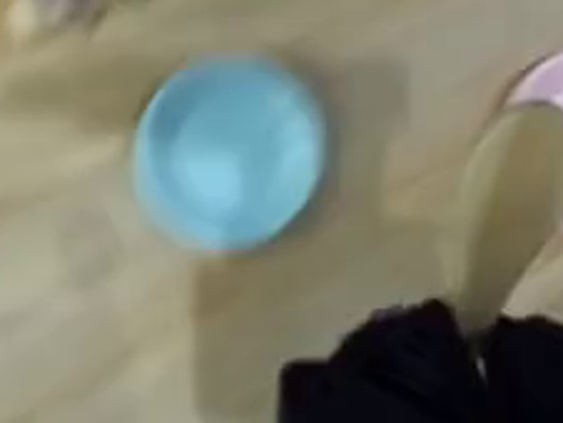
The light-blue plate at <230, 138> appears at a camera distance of 39.3 centimeters.
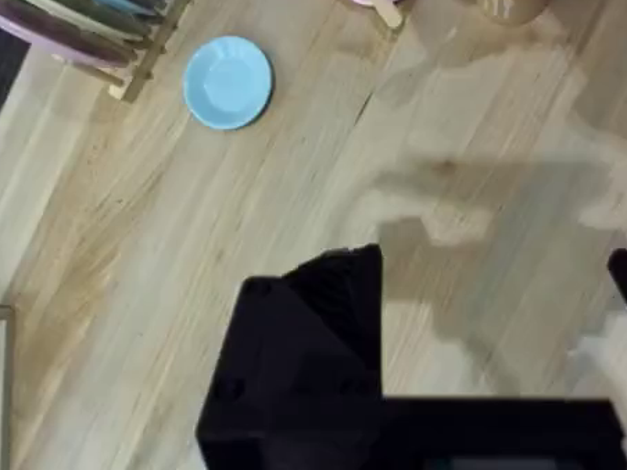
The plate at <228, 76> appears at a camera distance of 43.1 centimeters.
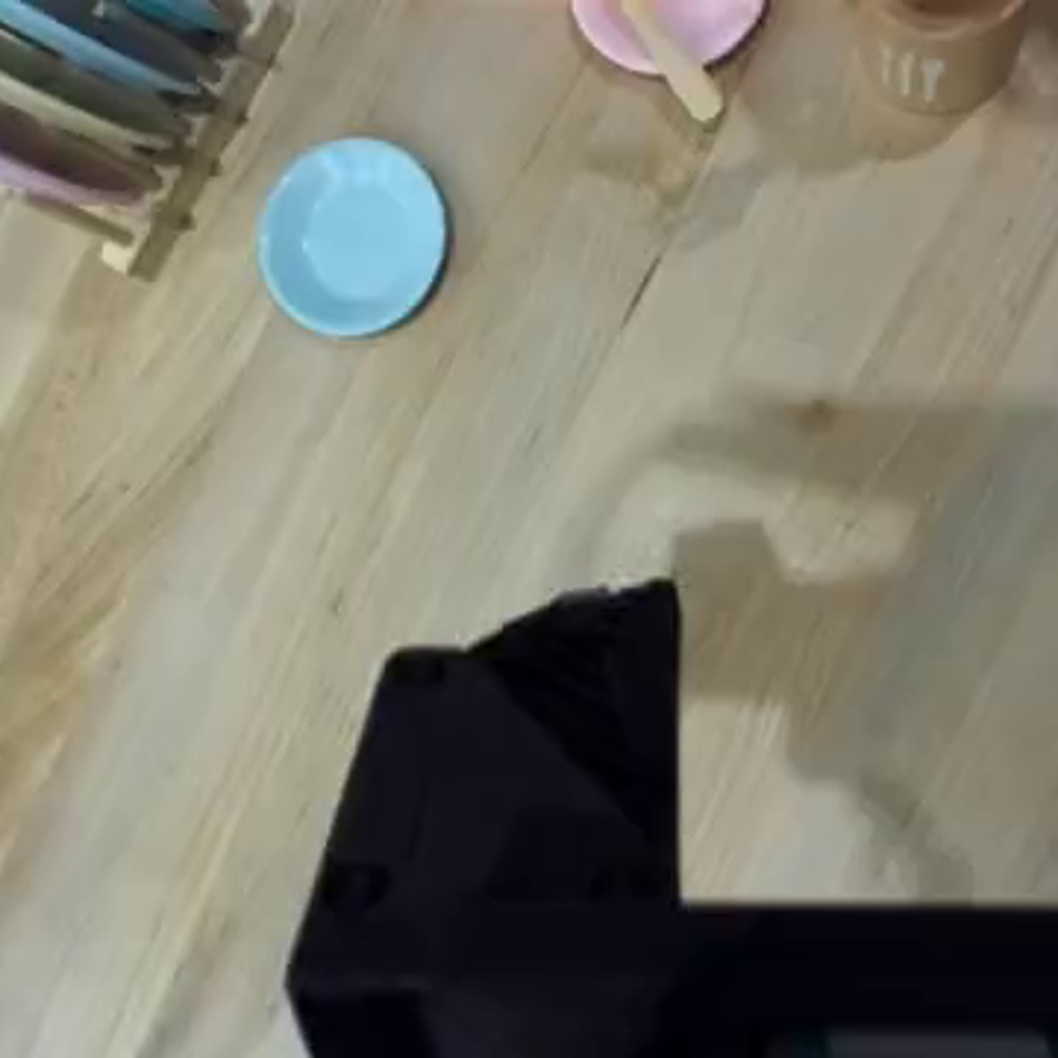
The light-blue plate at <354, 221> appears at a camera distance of 43.1 centimeters.
